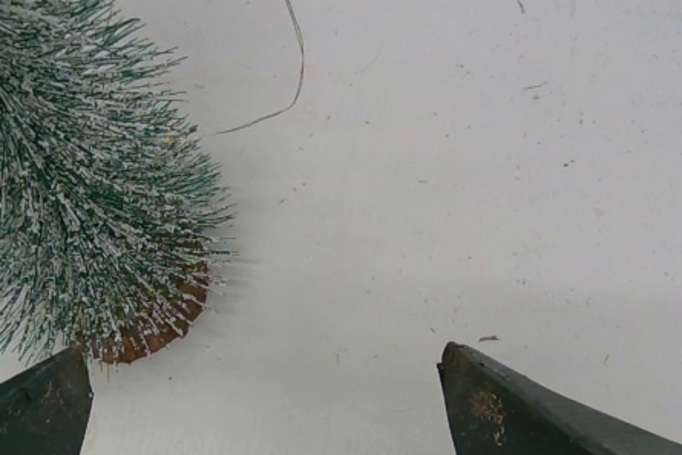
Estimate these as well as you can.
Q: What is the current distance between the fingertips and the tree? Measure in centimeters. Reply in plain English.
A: The tree is 11.3 centimetres away.
